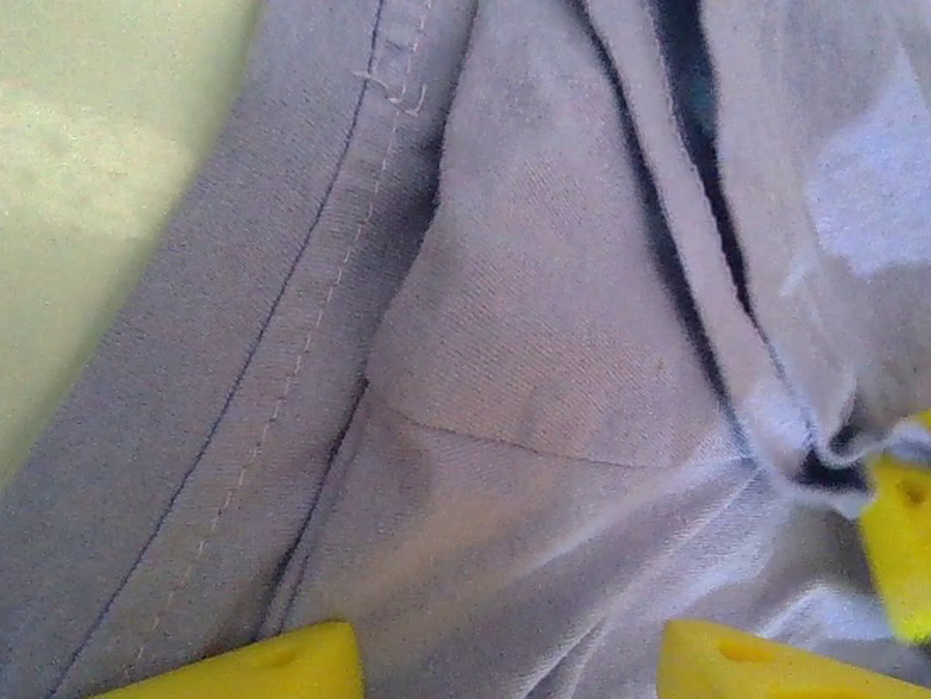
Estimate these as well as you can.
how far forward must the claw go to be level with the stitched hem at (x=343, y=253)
About 1.8 centimeters.
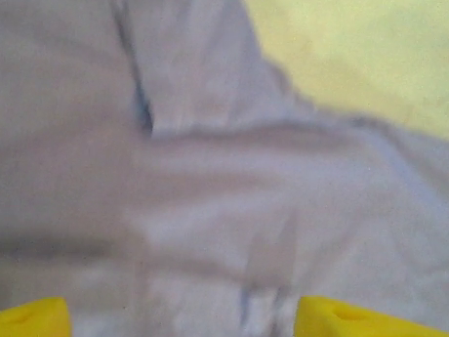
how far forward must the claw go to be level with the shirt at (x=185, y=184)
About 11.1 centimeters.
